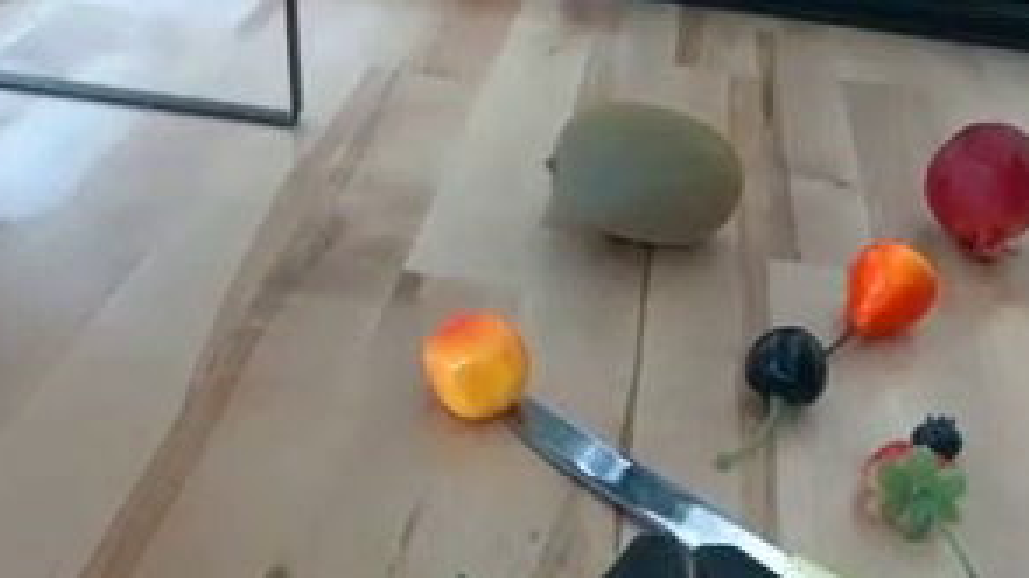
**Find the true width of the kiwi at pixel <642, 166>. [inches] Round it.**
About 2 in.

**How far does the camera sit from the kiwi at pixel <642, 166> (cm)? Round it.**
About 41 cm.

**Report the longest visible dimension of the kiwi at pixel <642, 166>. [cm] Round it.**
About 7 cm.

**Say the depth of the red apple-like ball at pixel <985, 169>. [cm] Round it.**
About 44 cm.

